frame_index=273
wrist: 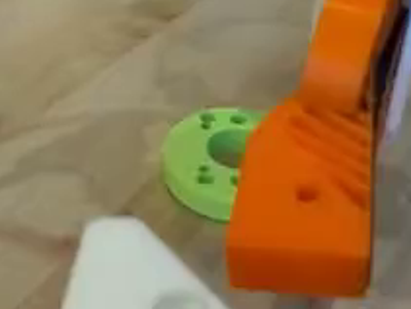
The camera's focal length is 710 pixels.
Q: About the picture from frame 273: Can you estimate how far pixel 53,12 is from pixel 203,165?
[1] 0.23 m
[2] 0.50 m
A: [1] 0.23 m
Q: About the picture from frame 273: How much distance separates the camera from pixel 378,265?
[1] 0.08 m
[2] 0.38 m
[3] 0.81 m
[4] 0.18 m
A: [2] 0.38 m
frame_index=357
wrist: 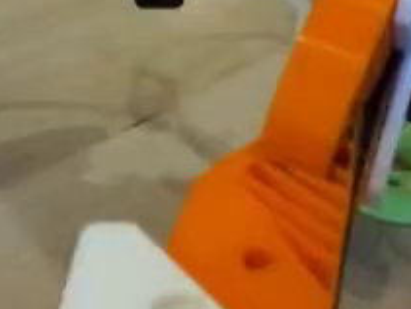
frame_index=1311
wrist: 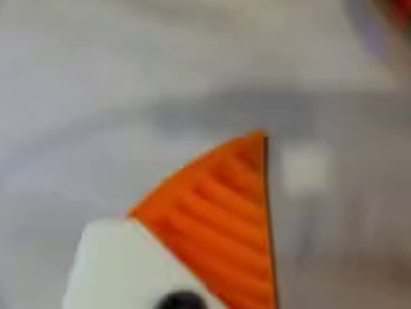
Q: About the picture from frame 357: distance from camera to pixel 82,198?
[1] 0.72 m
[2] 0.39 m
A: [2] 0.39 m
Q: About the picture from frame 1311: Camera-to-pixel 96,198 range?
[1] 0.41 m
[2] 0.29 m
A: [1] 0.41 m
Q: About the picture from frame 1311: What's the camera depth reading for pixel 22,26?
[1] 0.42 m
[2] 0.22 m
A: [1] 0.42 m
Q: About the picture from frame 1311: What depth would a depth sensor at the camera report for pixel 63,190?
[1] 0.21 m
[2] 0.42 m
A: [2] 0.42 m
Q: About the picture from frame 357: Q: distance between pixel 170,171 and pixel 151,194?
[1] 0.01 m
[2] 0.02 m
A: [2] 0.02 m
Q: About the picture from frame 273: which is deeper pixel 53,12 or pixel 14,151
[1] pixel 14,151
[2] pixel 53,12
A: [2] pixel 53,12
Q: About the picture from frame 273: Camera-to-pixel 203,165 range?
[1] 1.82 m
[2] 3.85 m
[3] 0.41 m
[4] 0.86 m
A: [3] 0.41 m
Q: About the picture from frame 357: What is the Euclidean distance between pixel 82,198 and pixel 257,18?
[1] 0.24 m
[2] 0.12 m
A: [1] 0.24 m
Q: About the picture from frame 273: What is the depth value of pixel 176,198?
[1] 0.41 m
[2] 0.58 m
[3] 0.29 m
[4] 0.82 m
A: [1] 0.41 m
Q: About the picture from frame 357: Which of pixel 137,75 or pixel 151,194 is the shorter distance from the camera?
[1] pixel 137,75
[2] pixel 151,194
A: [2] pixel 151,194
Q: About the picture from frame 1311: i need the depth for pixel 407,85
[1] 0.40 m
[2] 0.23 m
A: [1] 0.40 m
